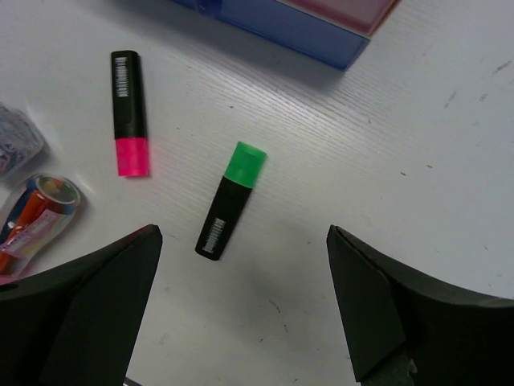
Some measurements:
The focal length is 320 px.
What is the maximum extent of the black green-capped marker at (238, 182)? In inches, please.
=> 4.1 inches
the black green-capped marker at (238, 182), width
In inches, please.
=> 1.0 inches
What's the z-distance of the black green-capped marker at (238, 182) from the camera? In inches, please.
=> 10.3 inches
